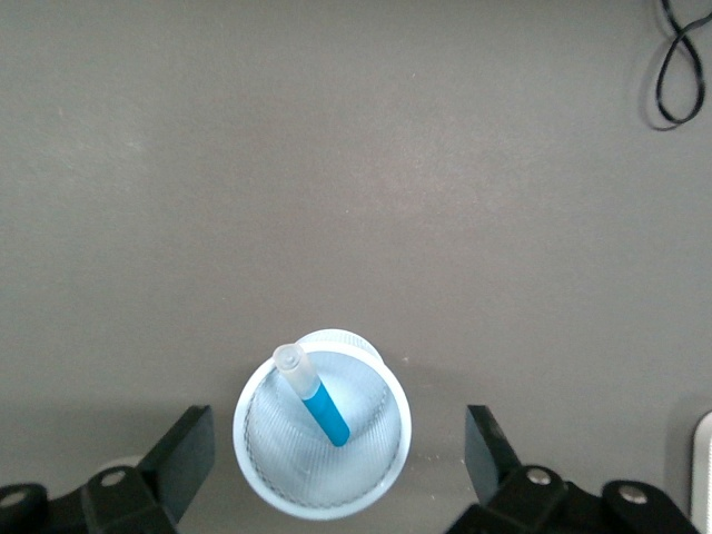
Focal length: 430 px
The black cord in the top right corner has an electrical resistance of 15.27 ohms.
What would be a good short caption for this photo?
Gripper over a white container
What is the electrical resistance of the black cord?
The black cord's resistance is 15.27 ohms.
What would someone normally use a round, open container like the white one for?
It is normally used for holding small items.
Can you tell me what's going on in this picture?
A round white container with a blue and clear stick-like object in it sits on a plain grey surface between two black gripper fingers, with a looped black cord in the top right corner.
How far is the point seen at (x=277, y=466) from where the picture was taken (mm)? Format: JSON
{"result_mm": 234}
